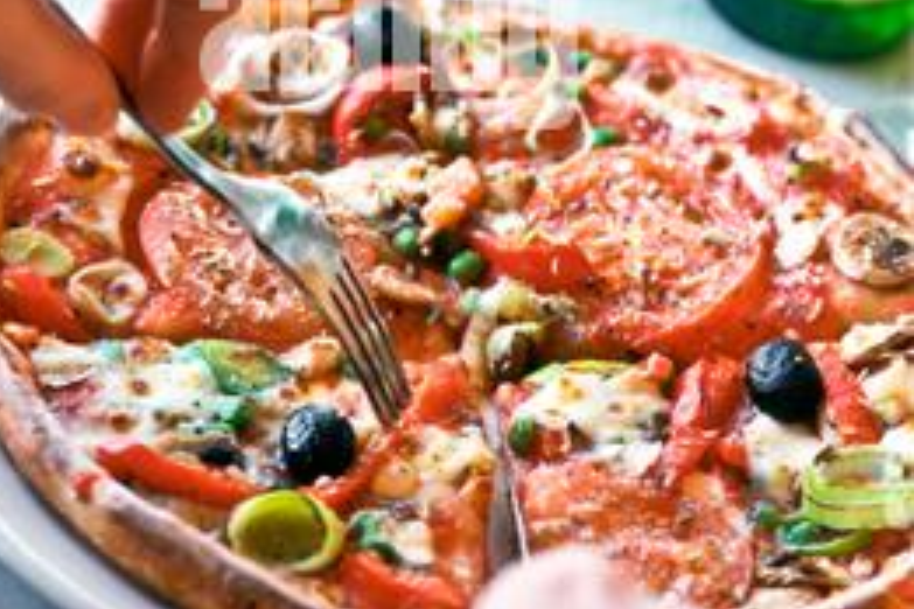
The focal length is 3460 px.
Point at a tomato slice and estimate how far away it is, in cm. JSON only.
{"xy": [656, 253], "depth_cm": 91.3}
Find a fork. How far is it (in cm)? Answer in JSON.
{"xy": [285, 246], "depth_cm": 86.1}
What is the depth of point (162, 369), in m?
0.855
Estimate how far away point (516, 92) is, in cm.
96.7
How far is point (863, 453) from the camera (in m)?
0.850
